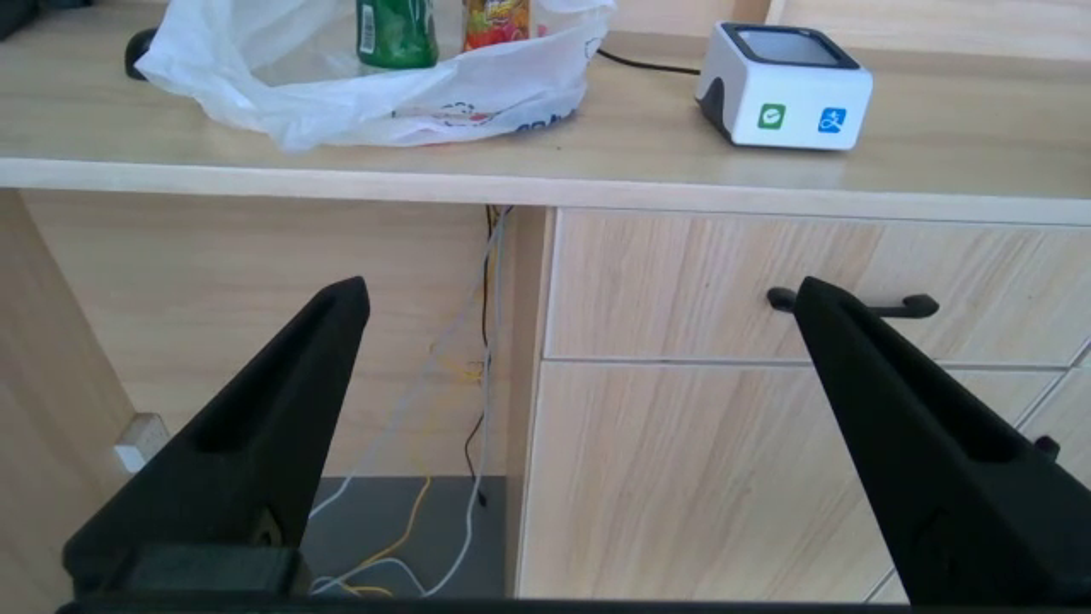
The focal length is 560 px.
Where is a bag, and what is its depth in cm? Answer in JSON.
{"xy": [290, 99], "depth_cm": 29.8}
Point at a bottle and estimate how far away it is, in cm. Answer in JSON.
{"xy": [396, 24], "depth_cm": 44.4}
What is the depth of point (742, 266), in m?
0.40
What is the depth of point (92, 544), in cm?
6.5
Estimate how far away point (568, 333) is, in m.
0.43
